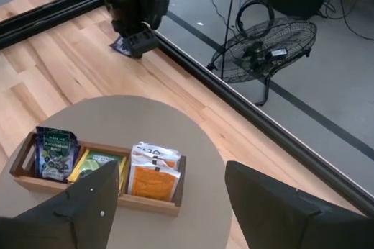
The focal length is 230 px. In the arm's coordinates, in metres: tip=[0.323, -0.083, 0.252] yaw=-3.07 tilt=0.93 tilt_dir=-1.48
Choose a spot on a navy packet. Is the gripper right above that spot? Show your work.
Navy packet: at (54, 152)
Spot straight below the gripper: (163, 244)
Gap right in the picture ≈ -0.166 m
Gap up in the picture ≈ 0.121 m
Picture right, in the arm's axes = (cos(yaw), sin(yaw)) = (cos(-3.07), sin(-3.07)) = (-0.997, -0.072)
Picture up, in the arm's axes = (-sin(yaw), cos(yaw)) = (0.072, -0.997)
Move = gap right · picture right + gap up · picture up = -0.166 · (-0.997, -0.072) + 0.121 · (0.072, -0.997) = (0.174, -0.109) m
Goal = tip + move = (0.323, -0.083) + (0.174, -0.109) = (0.497, -0.192) m
Length of the move = √(0.174² + (-0.109)²) = 0.205 m
Lined up (within 0.02 m)? 0.205 ≥ 0.02, so no
